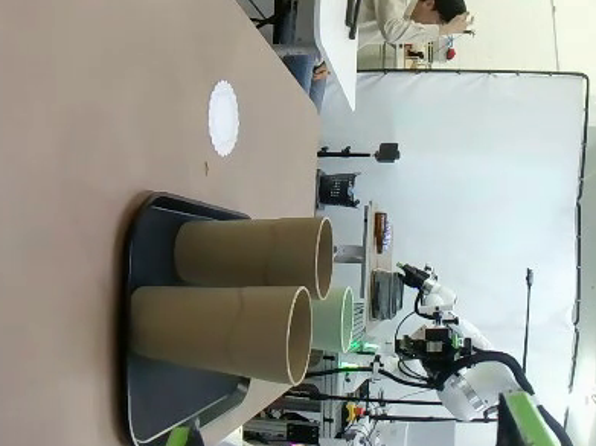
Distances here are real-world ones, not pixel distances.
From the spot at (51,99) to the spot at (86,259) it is 5.2 inches.
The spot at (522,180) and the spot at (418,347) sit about 98.7 inches from each other.
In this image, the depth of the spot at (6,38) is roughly 12.4 inches.
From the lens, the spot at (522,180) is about 128.9 inches away.
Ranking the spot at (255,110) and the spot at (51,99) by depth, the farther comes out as the spot at (255,110).
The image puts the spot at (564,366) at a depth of 130.3 inches.
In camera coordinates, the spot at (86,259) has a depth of 16.9 inches.
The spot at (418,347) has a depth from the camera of 43.8 inches.
